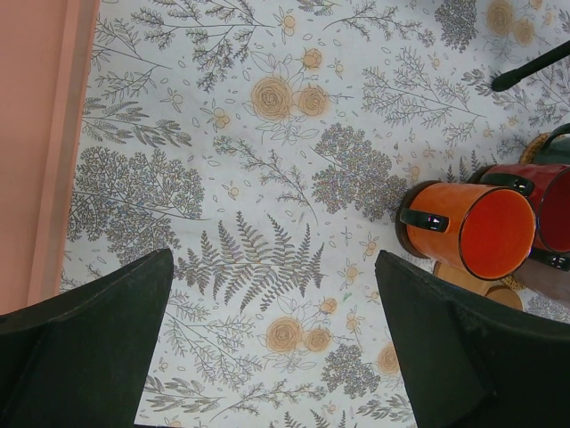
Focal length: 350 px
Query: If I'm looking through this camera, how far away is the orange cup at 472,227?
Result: 385 millimeters from the camera.
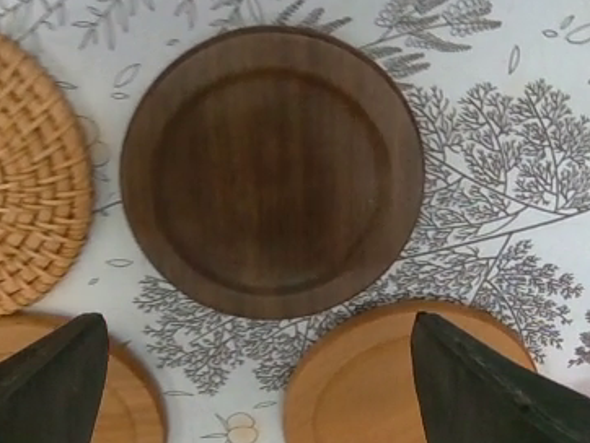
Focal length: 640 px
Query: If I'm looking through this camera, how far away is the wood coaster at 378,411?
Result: 223 millimeters from the camera.
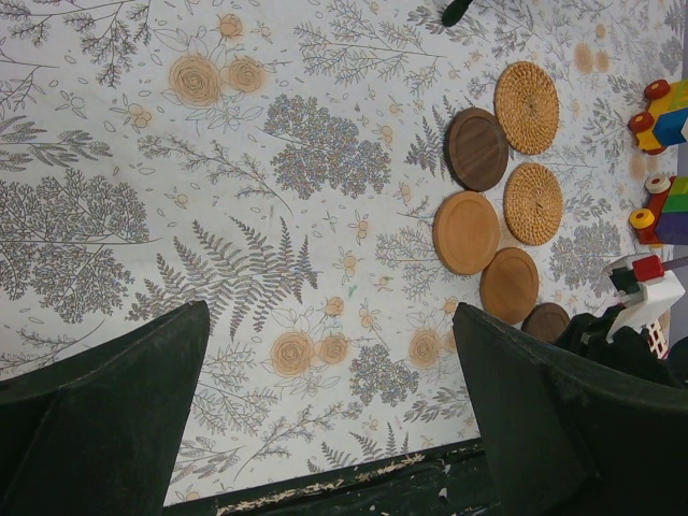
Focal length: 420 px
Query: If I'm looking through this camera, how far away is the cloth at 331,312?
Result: 388 millimeters from the camera.
